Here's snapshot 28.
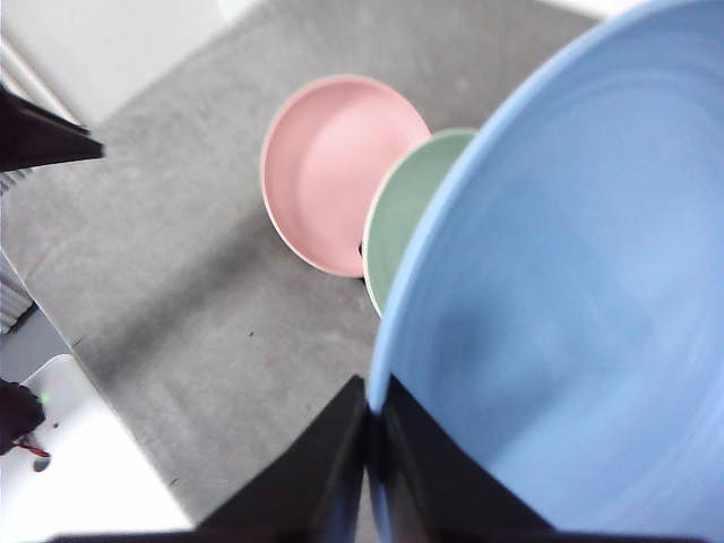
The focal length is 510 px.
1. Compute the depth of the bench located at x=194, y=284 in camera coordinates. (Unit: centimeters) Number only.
60.6
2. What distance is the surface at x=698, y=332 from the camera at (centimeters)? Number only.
18.6
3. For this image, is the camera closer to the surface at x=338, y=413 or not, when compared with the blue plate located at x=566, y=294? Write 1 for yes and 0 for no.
1
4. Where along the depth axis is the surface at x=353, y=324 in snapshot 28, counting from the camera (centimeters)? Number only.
54.1
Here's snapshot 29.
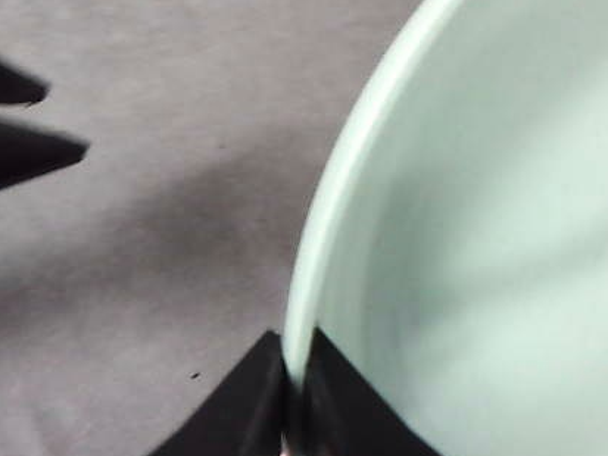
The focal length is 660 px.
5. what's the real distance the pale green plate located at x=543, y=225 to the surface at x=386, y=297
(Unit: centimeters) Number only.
4.9
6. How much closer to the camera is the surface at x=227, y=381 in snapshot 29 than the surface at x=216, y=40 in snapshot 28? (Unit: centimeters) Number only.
75.5
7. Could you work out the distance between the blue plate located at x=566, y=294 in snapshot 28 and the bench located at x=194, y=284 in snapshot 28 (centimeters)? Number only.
51.9
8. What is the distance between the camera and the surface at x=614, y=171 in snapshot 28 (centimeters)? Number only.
15.3
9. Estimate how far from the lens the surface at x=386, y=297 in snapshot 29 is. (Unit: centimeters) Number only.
14.7
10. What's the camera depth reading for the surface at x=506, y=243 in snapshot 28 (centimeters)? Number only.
14.7
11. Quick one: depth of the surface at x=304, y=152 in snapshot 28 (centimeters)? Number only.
52.7
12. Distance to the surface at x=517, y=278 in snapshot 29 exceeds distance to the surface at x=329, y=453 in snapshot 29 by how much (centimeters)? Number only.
8.1
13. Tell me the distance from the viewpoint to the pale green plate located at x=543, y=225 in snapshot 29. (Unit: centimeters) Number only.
16.6
